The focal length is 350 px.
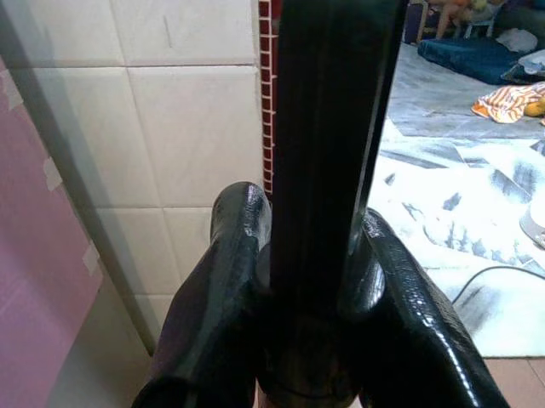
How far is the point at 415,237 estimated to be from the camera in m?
1.24

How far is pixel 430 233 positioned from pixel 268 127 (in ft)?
3.19

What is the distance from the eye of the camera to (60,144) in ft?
1.74

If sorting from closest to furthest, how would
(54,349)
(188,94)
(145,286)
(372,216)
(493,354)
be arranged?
(372,216)
(54,349)
(188,94)
(145,286)
(493,354)

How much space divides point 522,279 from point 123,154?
1.19 m

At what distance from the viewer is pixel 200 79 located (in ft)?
1.52

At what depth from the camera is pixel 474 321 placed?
0.97m

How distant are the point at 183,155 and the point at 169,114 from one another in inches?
2.66

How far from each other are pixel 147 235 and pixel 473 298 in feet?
3.07

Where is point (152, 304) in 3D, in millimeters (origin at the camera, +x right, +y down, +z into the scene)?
(-273, 224, 766)

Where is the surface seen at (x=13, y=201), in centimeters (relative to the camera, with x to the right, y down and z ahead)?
(-27.1, -0.2, 35.8)

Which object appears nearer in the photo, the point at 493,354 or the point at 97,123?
the point at 97,123

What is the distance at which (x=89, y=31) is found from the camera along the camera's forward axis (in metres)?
0.43

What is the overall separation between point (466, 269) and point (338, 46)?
4.083 feet

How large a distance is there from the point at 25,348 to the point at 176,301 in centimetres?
39.9

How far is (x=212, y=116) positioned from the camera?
0.50 metres

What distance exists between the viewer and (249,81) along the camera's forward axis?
46.3 centimetres

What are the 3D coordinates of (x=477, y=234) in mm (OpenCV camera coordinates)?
(725, 111, 1248)

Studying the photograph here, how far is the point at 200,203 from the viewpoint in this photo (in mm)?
594

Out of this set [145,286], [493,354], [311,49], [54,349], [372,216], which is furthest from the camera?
[493,354]

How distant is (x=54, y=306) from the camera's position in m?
0.41

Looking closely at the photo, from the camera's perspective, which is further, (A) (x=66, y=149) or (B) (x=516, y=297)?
(B) (x=516, y=297)
